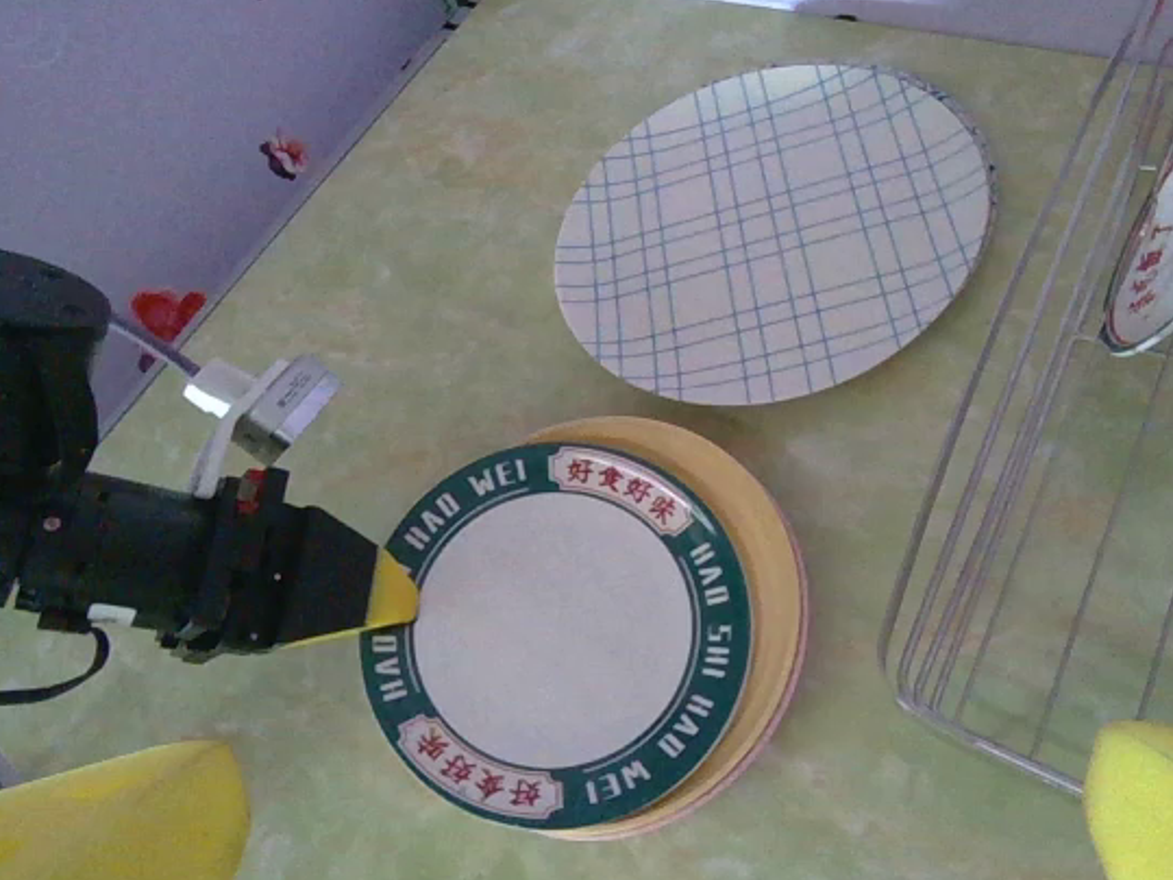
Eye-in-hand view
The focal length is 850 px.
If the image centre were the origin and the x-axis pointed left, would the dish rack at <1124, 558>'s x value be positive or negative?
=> negative
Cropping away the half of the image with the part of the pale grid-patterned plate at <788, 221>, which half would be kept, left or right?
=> left
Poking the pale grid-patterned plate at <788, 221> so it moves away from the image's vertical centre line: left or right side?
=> left
